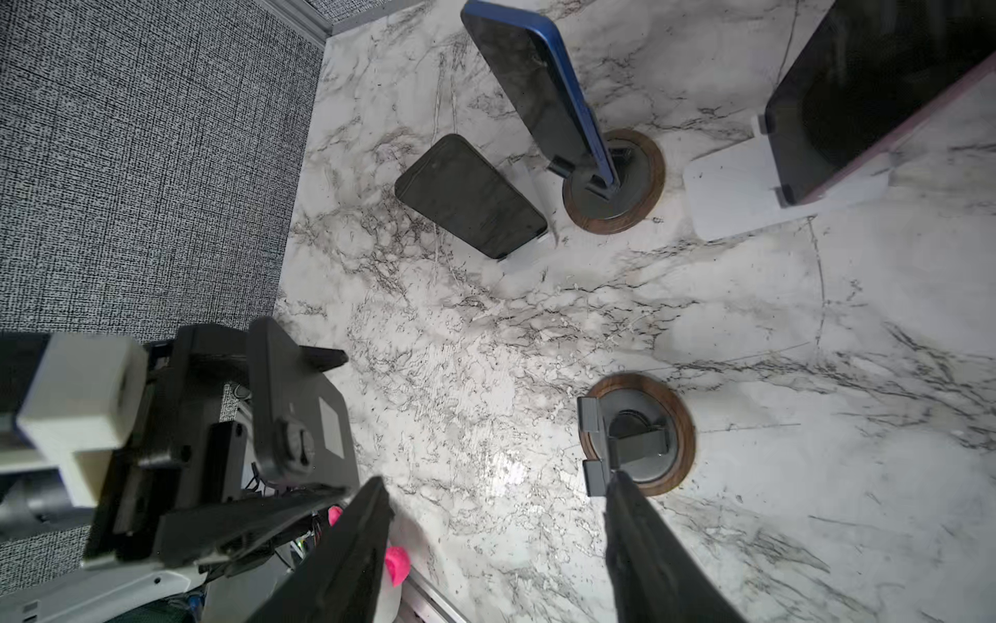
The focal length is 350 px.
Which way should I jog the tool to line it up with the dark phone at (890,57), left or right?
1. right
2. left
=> 1
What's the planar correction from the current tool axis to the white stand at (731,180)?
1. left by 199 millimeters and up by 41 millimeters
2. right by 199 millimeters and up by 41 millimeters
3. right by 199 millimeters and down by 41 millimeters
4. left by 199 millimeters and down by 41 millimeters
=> 2
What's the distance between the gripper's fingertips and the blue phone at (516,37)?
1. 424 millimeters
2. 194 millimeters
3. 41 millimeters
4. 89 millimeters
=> 2
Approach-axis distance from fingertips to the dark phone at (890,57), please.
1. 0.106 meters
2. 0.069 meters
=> 1
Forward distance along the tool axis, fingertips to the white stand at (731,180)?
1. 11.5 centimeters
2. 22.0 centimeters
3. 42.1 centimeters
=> 2
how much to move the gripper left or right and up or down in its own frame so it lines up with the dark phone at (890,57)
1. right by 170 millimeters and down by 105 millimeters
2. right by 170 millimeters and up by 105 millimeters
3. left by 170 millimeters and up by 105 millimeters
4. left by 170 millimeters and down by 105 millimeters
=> 2
